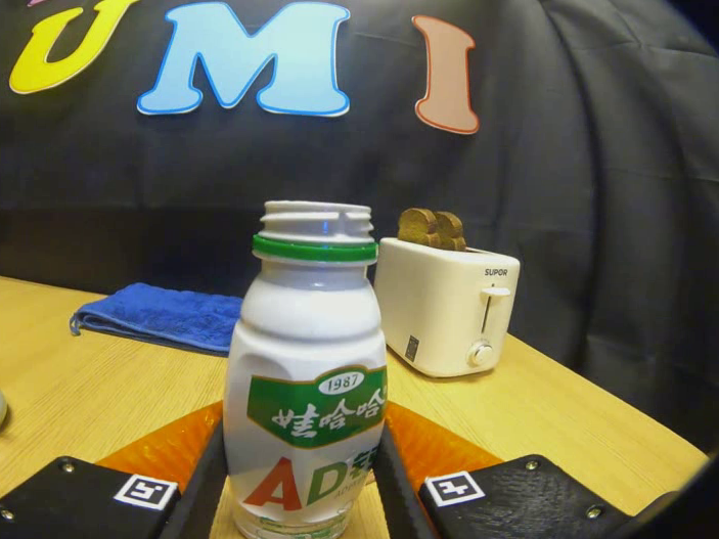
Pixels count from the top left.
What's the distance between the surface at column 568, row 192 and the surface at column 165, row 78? 81.3 cm
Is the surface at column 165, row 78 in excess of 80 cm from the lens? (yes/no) no
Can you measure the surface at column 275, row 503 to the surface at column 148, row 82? 63.8 cm
